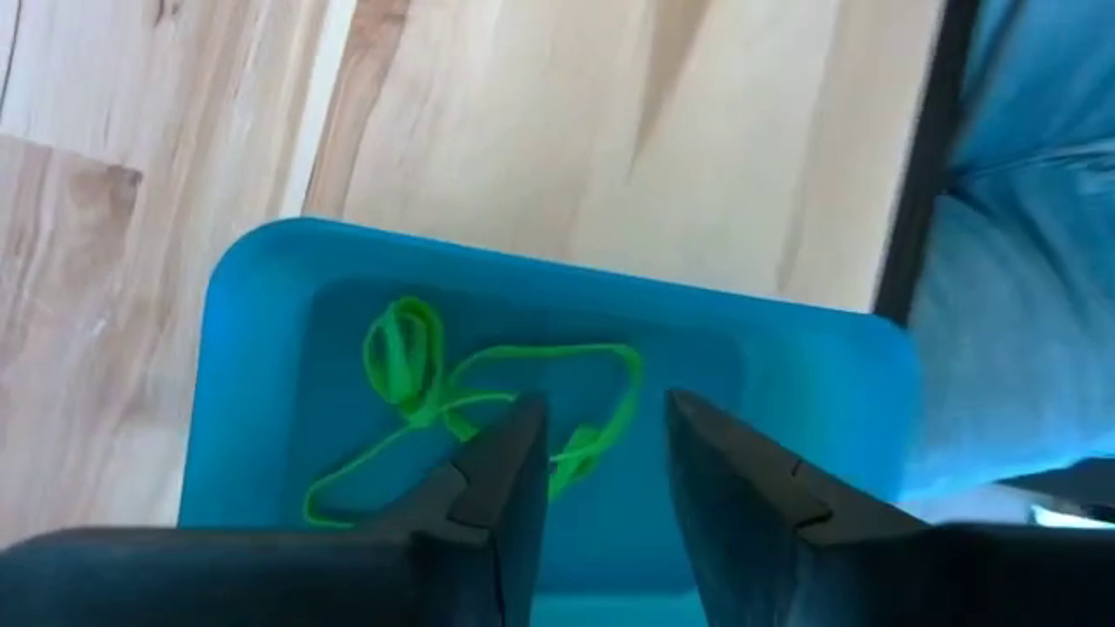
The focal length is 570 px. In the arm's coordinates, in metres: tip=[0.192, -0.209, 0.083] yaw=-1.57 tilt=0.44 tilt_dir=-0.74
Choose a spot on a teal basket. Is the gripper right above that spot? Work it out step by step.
Teal basket: at (807, 368)
Where the gripper would land: (510, 365)
Error right in the image: about 0.101 m
Error up in the image: about -0.002 m
Image right, in the arm's axes = (cos(yaw), sin(yaw)) = (cos(-1.57), sin(-1.57)) = (0.001, -1.000)
Image up, in the arm's axes = (-sin(yaw), cos(yaw)) = (1.000, 0.001)
Move = error right * image right + error up * image up = 0.101 * (0.001, -1.000) + (-0.002) * (1.000, 0.001) = (-0.002, -0.101) m
Goal = tip + move = (0.192, -0.209) + (-0.002, -0.101) = (0.190, -0.310) m
Length of the move = sqrt((-0.002)^2 + (-0.101)^2) = 0.101 m
Lined up (within 0.02 m)? 0.101 >= 0.02, so no
